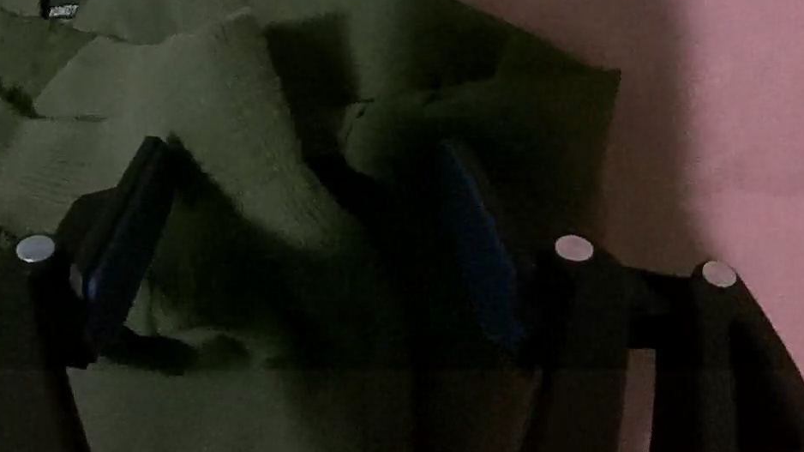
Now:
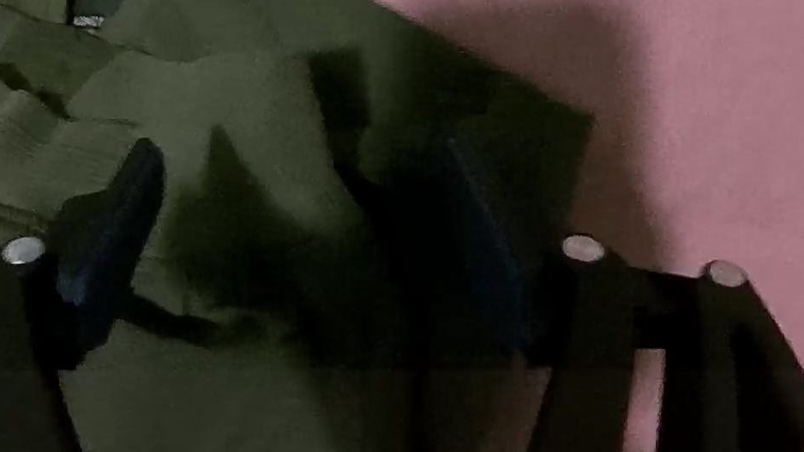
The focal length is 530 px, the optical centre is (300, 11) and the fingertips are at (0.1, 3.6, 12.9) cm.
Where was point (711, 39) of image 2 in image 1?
out of view
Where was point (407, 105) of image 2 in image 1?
[401, 73]
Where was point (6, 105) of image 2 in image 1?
out of view
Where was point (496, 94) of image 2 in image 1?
[504, 55]
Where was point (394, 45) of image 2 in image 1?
[382, 6]
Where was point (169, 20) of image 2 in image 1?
[140, 1]
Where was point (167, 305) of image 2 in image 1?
[133, 325]
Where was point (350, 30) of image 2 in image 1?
out of view
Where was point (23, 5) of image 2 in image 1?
[0, 1]
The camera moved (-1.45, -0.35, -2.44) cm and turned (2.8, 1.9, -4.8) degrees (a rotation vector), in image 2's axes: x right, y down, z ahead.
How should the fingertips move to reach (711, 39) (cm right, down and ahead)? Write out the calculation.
Same point in image 1: out of view, so can't triangulate
Depth by eye ≈ 14.3 cm
Right of the camera ≈ 14.3 cm
Down from the camera ≈ 1.0 cm
From the fingertips = (right, down, depth) - fingertips = (14.3, 1.0, 14.3) - (0.1, 3.6, 12.9) = (14.2, -2.6, 1.4) cm
Between the fingers? no
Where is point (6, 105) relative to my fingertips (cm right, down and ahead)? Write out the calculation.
Same point in image 1: out of view, so can't triangulate
Depth by eye ≈ 21.4 cm
Right of the camera ≈ -13.6 cm
Down from the camera ≈ 4.3 cm
From the fingertips = (right, down, depth) - fingertips = (-13.6, 4.3, 21.4) - (0.1, 3.6, 12.9) = (-13.7, 0.7, 8.5) cm
Between the fingers? no
